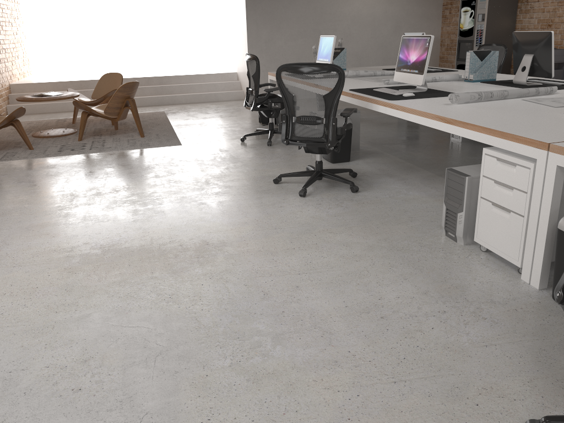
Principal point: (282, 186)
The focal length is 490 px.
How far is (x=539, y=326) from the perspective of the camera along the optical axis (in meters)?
2.24

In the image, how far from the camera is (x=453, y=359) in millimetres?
2034

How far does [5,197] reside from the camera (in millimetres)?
4299

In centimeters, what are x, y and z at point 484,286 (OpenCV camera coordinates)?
(108, 53, 260)

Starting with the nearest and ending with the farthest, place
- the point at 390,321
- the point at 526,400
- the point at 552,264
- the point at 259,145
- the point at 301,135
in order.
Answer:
the point at 526,400 → the point at 390,321 → the point at 552,264 → the point at 301,135 → the point at 259,145

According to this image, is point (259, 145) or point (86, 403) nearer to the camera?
point (86, 403)

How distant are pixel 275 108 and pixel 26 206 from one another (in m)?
3.10

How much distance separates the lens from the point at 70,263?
3005 mm

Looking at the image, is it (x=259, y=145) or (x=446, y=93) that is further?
(x=259, y=145)

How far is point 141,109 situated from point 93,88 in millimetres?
1437

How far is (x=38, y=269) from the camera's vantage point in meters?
2.94

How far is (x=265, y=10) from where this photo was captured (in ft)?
30.3

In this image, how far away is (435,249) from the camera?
3.05m

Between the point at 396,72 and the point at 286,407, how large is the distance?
3473 millimetres

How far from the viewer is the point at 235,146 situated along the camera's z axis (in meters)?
5.98

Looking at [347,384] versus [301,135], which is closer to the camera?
[347,384]

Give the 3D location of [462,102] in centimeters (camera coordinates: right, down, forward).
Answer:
(135, -63, 365)

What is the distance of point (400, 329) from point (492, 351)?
39cm

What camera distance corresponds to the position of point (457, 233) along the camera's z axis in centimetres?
310

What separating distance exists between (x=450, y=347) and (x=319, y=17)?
8.50 meters

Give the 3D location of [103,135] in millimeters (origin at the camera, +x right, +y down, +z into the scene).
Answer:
(-2503, -715, 6833)

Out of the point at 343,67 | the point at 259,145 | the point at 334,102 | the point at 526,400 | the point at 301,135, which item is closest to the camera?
the point at 526,400

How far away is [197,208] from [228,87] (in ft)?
22.3
